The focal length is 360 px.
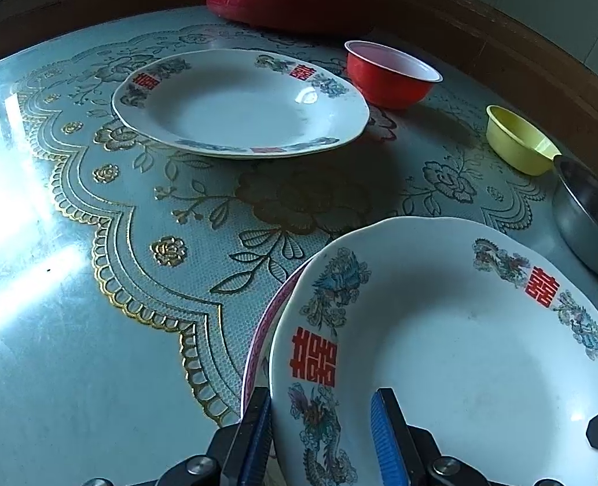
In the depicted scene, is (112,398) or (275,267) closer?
(112,398)

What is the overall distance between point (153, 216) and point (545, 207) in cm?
38.9

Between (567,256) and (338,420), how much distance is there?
30.4 cm

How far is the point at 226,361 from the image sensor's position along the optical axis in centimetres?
15.6

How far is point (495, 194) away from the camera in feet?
1.034

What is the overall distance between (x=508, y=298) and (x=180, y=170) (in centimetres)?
22.8

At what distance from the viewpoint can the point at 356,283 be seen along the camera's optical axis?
0.157m

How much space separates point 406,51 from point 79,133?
0.617 m

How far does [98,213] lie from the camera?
0.660ft

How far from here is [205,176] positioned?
0.240 metres

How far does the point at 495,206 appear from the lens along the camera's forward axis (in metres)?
0.300

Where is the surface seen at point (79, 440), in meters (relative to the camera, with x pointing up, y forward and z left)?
(-0.080, 0.115, 0.098)

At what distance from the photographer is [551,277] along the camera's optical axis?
0.563 feet

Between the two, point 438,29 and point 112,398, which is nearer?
point 112,398

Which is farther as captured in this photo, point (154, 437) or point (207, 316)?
point (207, 316)

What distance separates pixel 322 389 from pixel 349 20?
1.959 ft

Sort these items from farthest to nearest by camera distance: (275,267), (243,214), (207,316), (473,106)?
(473,106), (243,214), (275,267), (207,316)

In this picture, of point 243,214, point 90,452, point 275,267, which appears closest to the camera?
point 90,452

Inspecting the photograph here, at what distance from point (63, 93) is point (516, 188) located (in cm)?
50.4

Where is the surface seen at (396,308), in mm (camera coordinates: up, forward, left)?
(-31, 166, -47)

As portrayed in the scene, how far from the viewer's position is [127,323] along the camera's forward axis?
15.8 centimetres

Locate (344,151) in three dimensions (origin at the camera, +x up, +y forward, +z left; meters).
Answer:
(0.078, 0.296, -0.037)

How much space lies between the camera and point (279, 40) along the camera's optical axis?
0.494 metres
